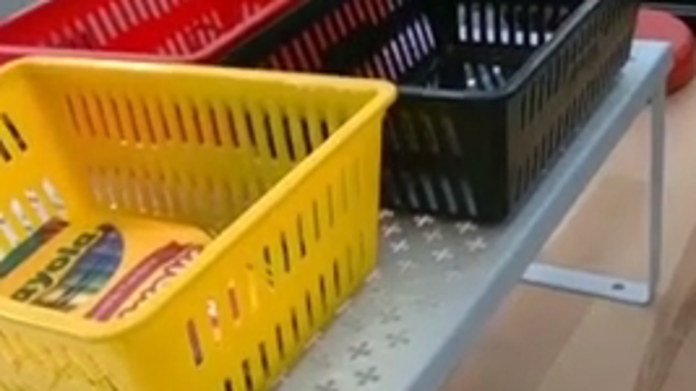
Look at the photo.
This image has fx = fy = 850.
**Judging from the image, how far is the point at (225,19) from the yellow basket at (76,243) in m? Roughly is fine. Number only.**
0.19

**Report the depth value at the yellow basket at (76,243). I need it in m. Roughly is fine. Number only.**
0.29

**Tell me the distance between the camera and the point at (629,149). I need it in m. Roughly is fine. Number only.**
0.57

